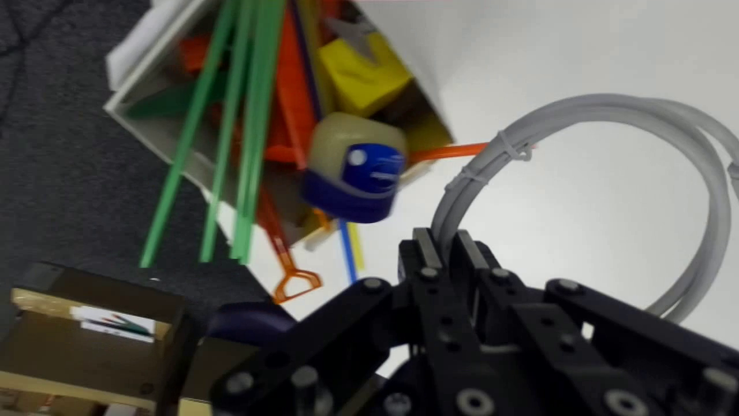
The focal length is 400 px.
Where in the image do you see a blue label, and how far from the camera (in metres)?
(358, 165), 0.255 metres

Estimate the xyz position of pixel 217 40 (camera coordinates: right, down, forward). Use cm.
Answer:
(-9.4, -10.8, 25.5)

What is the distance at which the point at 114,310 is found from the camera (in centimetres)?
161.0

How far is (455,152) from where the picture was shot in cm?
28.4

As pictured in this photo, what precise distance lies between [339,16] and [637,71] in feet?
0.878

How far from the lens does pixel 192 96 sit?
0.285m

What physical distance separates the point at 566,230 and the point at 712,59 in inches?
8.11

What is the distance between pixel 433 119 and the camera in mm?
317

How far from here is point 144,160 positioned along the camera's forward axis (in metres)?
1.300

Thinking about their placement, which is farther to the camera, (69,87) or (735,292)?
(69,87)

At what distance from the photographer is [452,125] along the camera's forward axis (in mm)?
381

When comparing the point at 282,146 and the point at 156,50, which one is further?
the point at 282,146

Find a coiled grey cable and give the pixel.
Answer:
(601, 110)

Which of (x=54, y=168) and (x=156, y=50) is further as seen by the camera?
(x=54, y=168)

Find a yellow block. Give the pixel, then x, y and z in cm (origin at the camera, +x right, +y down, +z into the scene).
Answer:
(365, 71), at (0.1, -9.2, 26.8)

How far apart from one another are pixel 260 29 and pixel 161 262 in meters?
1.611

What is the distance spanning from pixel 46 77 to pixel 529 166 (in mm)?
1343

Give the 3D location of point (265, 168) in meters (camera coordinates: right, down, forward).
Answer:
(-0.086, -0.034, 0.347)

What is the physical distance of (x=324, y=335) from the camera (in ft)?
0.322

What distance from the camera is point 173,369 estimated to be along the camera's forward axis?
173.2 centimetres
